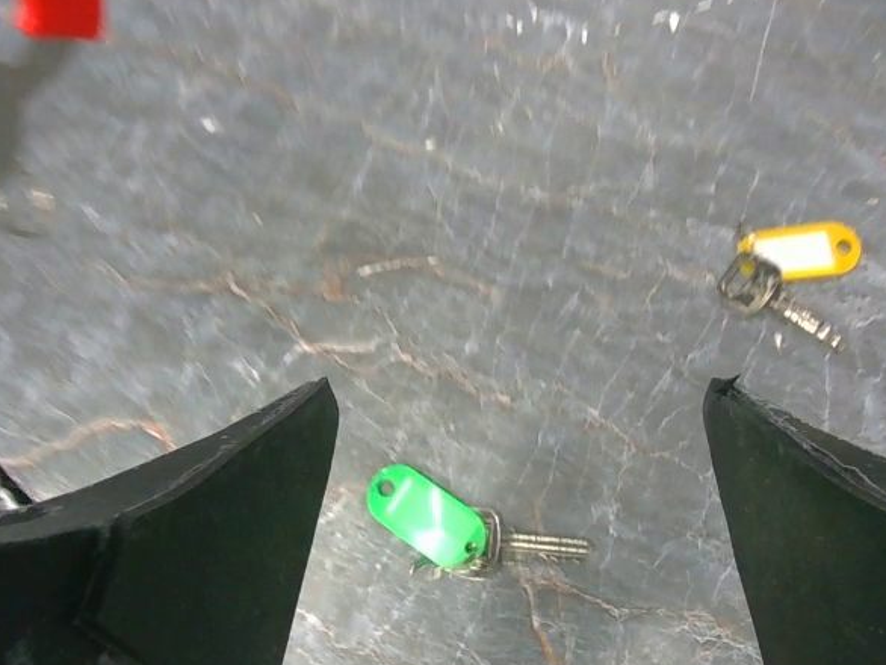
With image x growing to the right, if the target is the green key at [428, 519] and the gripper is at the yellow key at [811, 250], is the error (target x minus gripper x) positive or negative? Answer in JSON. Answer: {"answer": "negative"}
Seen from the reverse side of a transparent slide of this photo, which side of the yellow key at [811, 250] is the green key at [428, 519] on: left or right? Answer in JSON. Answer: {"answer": "right"}
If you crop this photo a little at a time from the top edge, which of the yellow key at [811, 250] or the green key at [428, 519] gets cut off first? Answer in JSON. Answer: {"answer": "the yellow key"}
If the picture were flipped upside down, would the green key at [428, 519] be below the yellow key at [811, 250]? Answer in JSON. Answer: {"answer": "no"}
